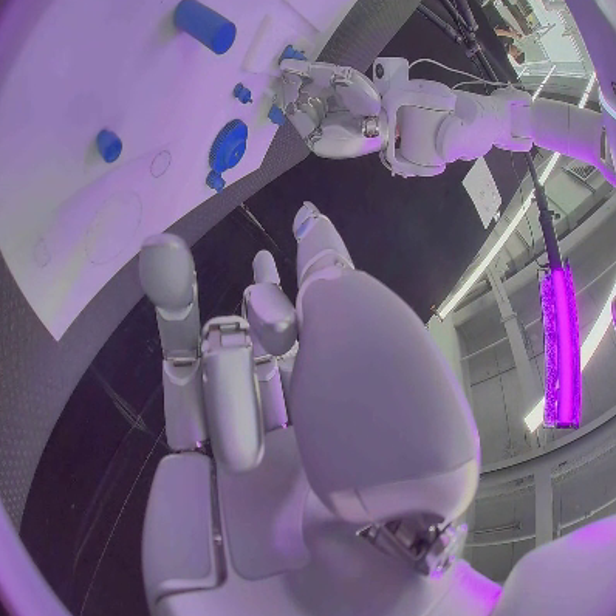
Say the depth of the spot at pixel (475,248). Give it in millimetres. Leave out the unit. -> 1004
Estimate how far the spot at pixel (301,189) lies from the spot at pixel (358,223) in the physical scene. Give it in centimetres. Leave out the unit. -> 33.6
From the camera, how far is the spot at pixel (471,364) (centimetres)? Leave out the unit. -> 253.1
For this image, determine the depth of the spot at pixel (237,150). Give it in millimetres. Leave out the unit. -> 229
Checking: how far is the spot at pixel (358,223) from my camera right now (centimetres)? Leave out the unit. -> 105.4
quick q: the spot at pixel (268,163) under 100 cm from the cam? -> yes
